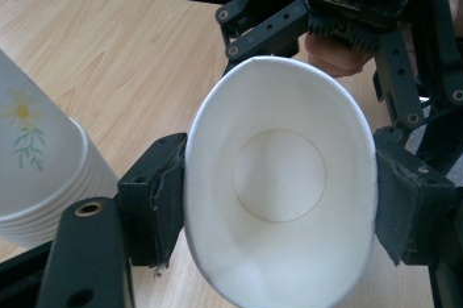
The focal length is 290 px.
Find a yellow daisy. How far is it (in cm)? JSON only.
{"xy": [17, 112], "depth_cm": 12.2}
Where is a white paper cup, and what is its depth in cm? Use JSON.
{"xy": [280, 173], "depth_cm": 13.3}
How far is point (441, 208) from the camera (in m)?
0.072
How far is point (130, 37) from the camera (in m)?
0.388
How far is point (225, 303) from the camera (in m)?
0.210
